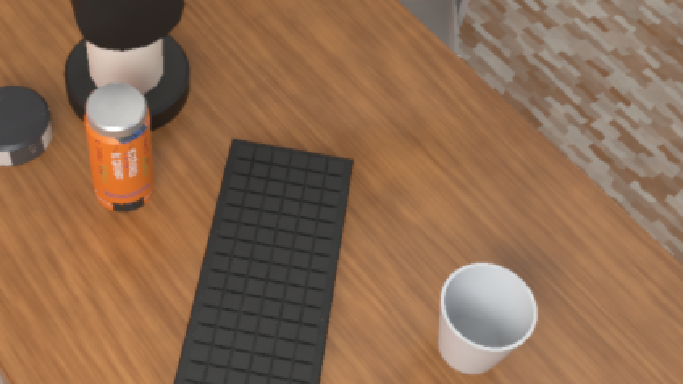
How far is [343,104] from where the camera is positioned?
116.5cm

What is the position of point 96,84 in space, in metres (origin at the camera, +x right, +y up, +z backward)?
(-0.259, 0.113, -1.098)

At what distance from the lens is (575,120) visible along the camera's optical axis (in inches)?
90.15

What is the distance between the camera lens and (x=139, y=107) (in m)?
0.95

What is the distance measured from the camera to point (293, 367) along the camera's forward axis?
97.9cm

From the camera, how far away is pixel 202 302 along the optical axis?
1.00 metres

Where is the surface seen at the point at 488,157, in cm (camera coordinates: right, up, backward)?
(15.6, 3.8, -114.8)

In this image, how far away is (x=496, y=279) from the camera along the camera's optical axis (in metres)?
0.99

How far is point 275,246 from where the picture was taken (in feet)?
3.42

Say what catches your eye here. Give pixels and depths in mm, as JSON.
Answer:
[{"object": "jar", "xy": [120, 146], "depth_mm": 955}, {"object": "keyboard", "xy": [259, 325], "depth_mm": 997}, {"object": "cup", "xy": [483, 317], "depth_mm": 1034}, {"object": "can", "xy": [10, 125], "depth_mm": 1059}]

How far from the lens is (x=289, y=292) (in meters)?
1.01

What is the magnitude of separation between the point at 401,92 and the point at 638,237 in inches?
11.46
